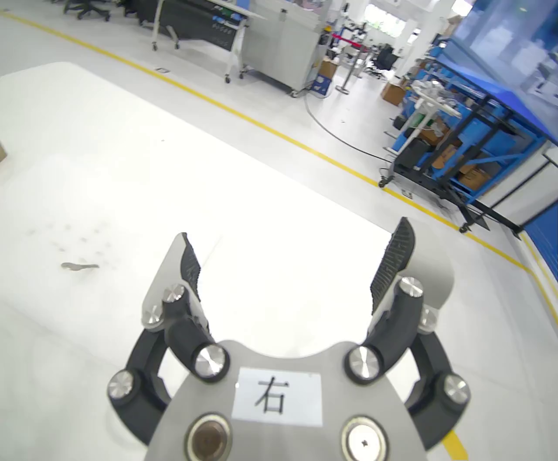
the point at 480,266/the white label at 276,400 closer to camera	the white label at 276,400
the white label at 276,400 / the point at 158,68 distance	298 centimetres
the point at 150,173 / the point at 124,28 distance	392 centimetres
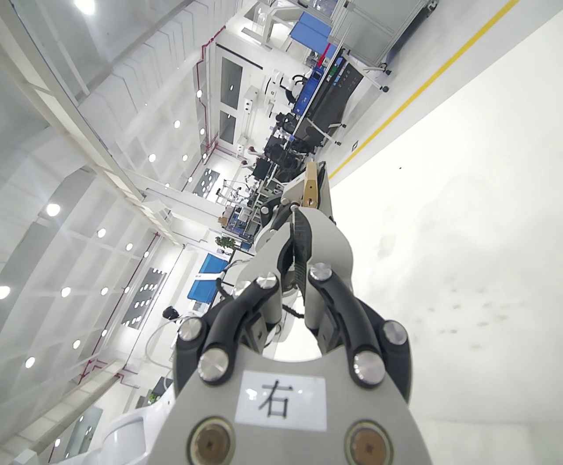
the lock at 310,189/the point at 417,12 closer to camera	the lock at 310,189
the lock at 310,189 / the point at 345,20 distance	309 centimetres
the point at 357,46 / the point at 366,141 distance	121 centimetres
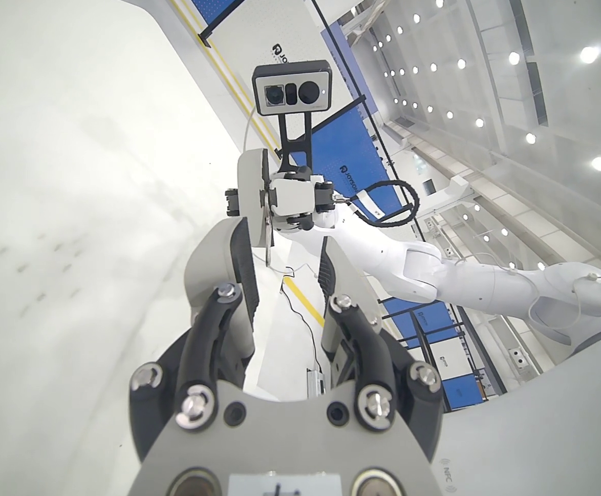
the thin metal key at 266,232/the point at 146,357 closer to camera	the thin metal key at 266,232
the point at 503,161 / the thin metal key at 266,232 distance	668 centimetres
the point at 52,410 / the point at 123,166 distance	25 centimetres
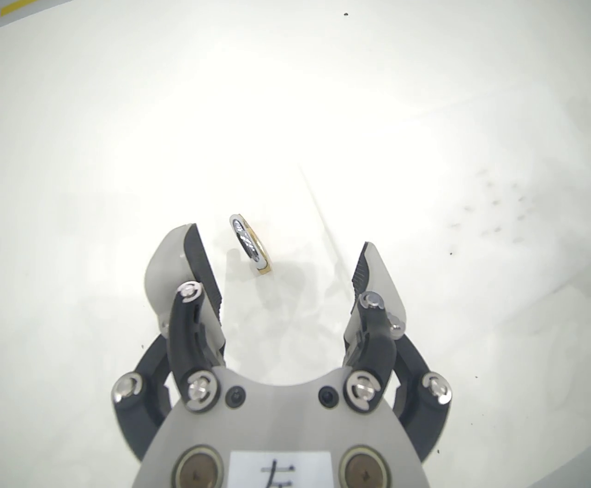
the point at 321,235 / the point at 67,272 distance	22 centimetres
the point at 100,76 / the point at 270,314 distance	28 centimetres
